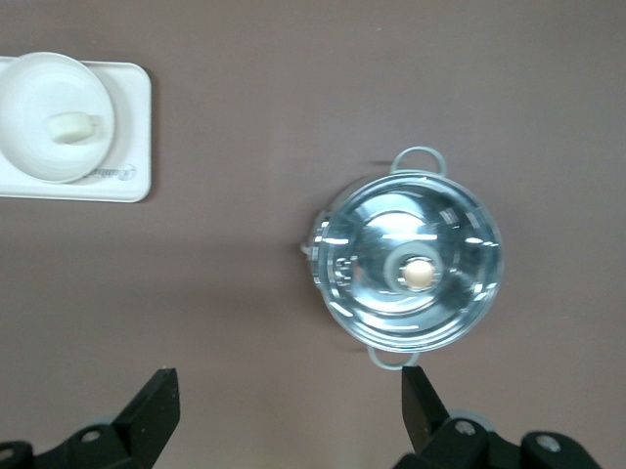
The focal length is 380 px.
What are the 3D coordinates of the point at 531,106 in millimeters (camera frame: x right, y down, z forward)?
(346, -209, 601)

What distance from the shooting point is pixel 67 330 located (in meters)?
0.65

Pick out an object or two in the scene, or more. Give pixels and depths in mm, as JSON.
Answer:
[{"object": "tray", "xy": [133, 132], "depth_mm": 609}]

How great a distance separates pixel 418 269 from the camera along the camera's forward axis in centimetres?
45.3

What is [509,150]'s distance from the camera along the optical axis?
1.999 feet

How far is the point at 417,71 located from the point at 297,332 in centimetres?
47.0

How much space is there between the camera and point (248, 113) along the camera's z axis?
60.9cm

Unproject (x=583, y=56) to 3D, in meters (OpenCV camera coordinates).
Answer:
(0.422, -0.284, 0.591)

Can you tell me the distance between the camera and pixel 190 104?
1.995 ft

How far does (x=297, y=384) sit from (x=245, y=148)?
41.3cm

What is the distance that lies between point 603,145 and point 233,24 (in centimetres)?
62.3

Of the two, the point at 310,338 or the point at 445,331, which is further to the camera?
the point at 310,338

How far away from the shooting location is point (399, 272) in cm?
46.1

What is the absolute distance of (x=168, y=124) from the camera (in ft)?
2.01

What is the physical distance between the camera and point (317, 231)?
1.857 feet

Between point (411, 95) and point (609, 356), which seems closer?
point (411, 95)

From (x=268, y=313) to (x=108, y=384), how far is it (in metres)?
0.31
